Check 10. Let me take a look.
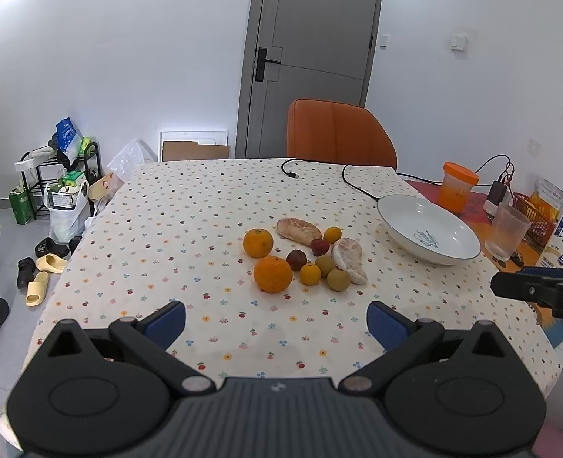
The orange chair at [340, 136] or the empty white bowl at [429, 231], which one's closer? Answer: empty white bowl
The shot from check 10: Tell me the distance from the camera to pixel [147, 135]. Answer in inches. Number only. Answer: 64.4
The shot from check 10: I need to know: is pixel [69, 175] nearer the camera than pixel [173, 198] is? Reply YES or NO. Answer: NO.
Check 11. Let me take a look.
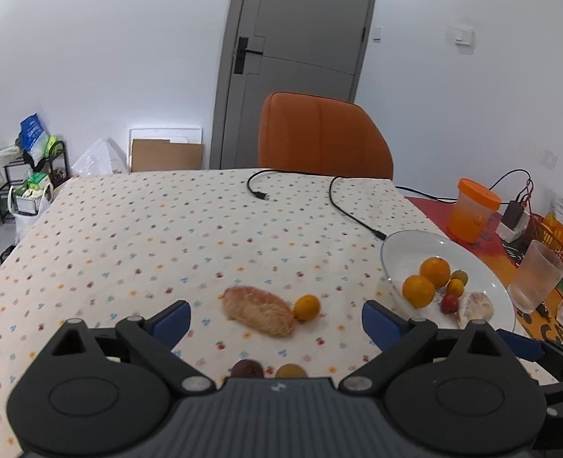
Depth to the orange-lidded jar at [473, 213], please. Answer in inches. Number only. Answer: 17.4
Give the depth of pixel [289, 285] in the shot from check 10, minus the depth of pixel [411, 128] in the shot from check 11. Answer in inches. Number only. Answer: -35.2
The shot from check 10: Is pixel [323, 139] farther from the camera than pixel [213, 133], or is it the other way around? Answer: pixel [213, 133]
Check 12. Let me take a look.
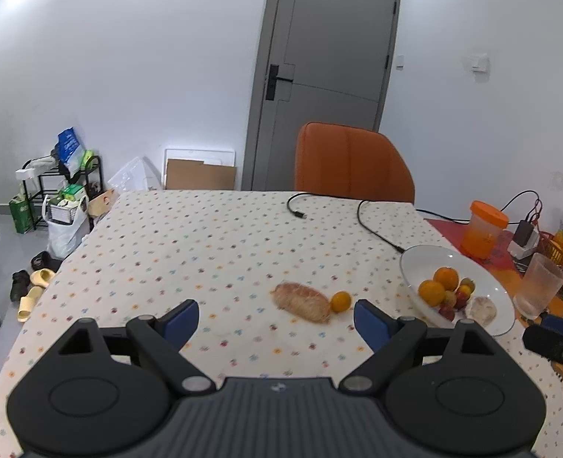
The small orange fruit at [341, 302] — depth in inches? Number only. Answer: 12.1
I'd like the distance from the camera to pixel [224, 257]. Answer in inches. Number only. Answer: 14.8
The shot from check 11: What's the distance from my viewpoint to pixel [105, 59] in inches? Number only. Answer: 44.6
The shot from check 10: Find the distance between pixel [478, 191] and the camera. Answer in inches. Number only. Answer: 36.2
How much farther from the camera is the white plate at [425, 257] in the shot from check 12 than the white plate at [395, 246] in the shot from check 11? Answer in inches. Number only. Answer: 2.7
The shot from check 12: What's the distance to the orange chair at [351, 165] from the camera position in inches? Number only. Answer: 31.9
